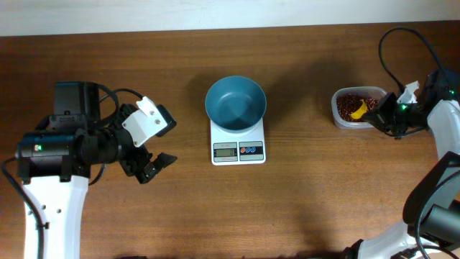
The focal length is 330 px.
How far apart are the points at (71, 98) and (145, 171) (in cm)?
18.1
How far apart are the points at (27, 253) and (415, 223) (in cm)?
51.3
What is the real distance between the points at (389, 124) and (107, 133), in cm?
62.4
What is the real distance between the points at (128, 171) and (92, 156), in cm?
13.2
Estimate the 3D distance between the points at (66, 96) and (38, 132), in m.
0.068
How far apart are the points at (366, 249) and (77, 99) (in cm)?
59.4
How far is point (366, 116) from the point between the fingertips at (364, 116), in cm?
1.8
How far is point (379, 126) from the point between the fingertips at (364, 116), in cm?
7.4
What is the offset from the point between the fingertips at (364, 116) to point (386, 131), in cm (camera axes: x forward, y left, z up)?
-7.5, -2.2, -3.8
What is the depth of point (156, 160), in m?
0.574
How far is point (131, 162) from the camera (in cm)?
56.8
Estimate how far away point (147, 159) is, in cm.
55.7
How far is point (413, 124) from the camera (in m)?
0.719
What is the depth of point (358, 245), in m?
0.697
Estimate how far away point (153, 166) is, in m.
0.569
